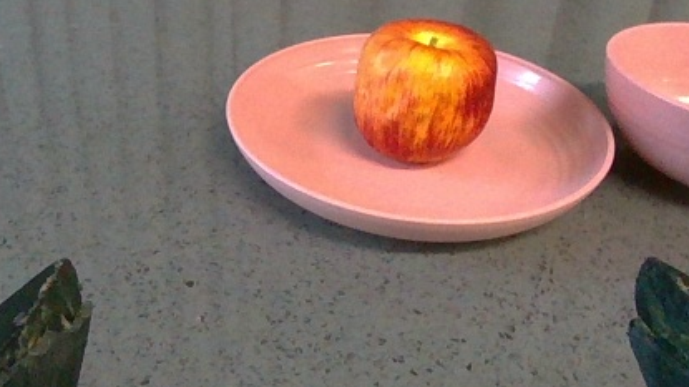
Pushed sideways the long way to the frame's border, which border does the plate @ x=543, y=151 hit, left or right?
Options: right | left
left
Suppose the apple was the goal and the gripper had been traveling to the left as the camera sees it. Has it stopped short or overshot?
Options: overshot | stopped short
overshot
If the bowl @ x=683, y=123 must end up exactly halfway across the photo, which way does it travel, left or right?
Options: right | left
left
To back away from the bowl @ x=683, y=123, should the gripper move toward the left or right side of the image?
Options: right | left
left
